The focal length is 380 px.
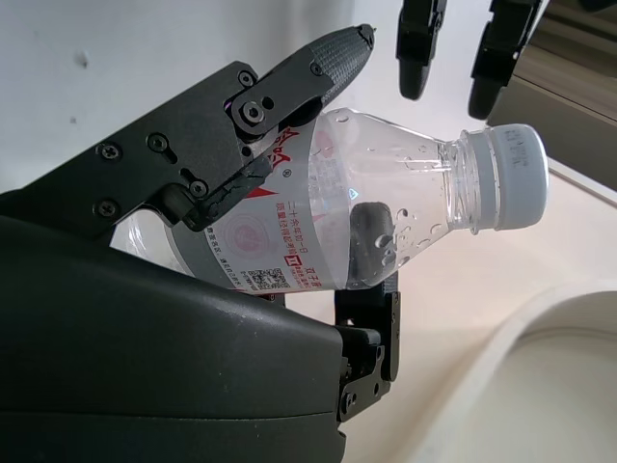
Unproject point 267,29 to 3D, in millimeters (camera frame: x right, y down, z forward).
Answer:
(-27, -113, 211)

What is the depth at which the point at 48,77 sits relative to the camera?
0.15m

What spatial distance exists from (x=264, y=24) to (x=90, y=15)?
3.64 inches

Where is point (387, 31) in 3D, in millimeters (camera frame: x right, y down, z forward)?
(57, -162, 304)

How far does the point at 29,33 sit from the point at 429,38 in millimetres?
208

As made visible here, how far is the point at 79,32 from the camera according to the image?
0.14 metres

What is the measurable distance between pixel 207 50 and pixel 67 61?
6.7 cm

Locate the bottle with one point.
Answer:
(318, 241)

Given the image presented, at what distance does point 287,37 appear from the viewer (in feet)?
0.74

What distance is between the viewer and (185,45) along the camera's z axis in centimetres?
18.1

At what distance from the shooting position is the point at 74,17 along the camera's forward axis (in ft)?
0.46

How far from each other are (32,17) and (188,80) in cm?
7.3

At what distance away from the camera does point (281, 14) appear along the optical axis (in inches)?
8.36

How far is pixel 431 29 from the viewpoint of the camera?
0.764 ft

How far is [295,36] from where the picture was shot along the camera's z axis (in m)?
0.23
